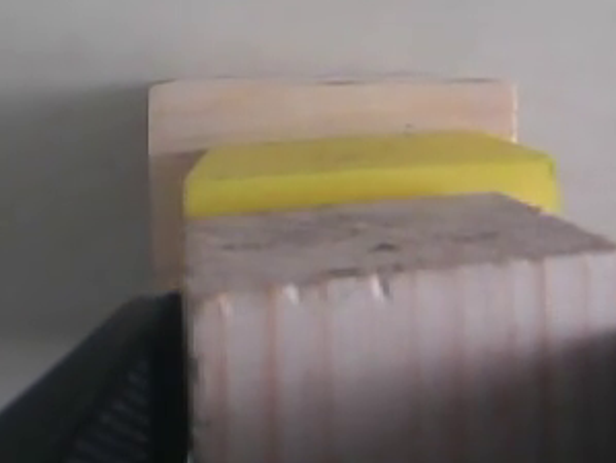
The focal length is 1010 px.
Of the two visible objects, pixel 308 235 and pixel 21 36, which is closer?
pixel 308 235

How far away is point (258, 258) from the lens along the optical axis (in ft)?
0.396

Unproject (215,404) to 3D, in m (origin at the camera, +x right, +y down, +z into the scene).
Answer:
(-0.009, 0.017, 0.105)

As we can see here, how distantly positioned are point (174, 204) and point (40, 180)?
89 mm

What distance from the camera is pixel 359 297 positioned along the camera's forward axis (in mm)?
106

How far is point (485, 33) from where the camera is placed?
29.1 centimetres

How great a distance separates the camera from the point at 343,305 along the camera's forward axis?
10.6 cm

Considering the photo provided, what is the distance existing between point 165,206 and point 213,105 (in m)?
0.024

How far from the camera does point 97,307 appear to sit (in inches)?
11.97

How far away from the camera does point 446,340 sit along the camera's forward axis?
108 mm

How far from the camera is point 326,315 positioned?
10.6cm

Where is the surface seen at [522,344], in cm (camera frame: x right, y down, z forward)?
(2.3, 1.2, 10.9)

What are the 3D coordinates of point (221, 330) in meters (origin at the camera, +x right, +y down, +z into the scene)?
(-0.008, 0.010, 0.105)

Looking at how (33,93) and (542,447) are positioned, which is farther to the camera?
(33,93)

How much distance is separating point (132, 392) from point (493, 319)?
0.037 m

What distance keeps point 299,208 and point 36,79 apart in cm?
16.0

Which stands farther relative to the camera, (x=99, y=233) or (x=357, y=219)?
(x=99, y=233)

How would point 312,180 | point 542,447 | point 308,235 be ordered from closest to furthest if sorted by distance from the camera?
1. point 542,447
2. point 308,235
3. point 312,180

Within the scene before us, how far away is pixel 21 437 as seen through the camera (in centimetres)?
9.0

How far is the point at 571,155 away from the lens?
299 mm

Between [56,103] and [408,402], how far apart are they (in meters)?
0.210

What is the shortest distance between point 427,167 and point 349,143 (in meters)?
0.045

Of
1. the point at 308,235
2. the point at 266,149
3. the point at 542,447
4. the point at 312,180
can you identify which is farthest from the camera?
the point at 266,149
